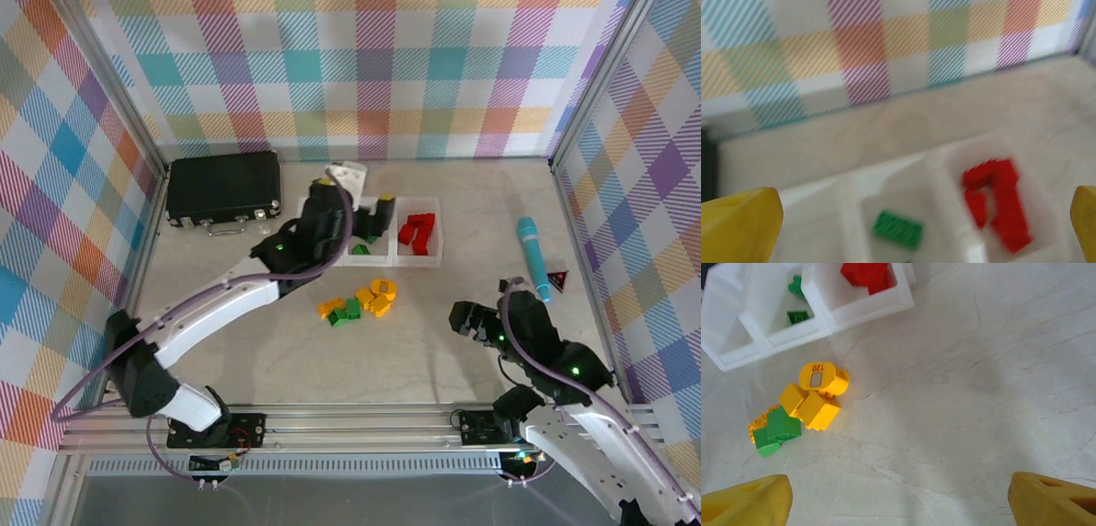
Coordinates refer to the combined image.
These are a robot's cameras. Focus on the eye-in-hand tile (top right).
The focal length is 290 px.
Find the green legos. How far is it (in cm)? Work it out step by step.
Pixel: (898, 227)
Endpoints: (876, 221), (921, 238)
Span in the image = sqrt((921 - 876)**2 + (238 - 221)**2) = 48 px
Actual span ~ 6.5 cm
Distance = focal length * actual span / span in the image = 290 * 6.5 / 48 = 39.3 cm
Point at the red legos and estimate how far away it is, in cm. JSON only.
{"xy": [997, 200], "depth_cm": 39.1}
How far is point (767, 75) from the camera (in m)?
0.492
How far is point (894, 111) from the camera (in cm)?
57.9
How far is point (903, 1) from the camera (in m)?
0.501
